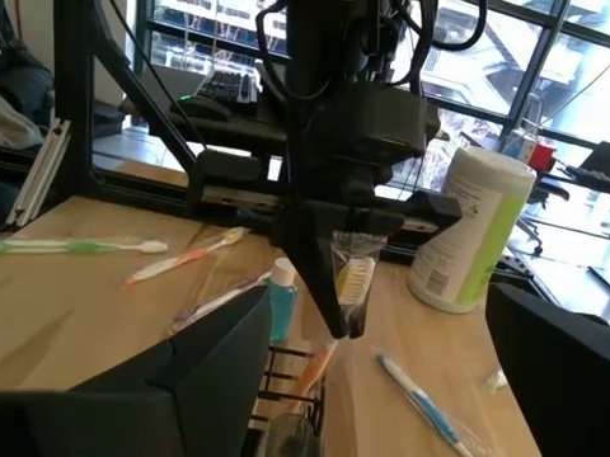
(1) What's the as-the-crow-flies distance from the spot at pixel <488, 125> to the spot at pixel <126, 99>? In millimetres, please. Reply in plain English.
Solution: 3500mm or so.
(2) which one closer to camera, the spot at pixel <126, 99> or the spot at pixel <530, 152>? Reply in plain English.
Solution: The spot at pixel <126, 99>, by the look of it.
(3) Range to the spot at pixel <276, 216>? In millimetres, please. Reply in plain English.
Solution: I'd estimate 257mm.
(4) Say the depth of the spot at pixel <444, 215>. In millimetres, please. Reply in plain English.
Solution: It's roughly 275mm from the lens.
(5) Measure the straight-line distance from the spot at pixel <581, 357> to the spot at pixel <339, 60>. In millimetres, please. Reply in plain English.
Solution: The distance is about 224mm.
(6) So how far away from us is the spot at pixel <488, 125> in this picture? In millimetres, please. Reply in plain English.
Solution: I'd estimate 3485mm.
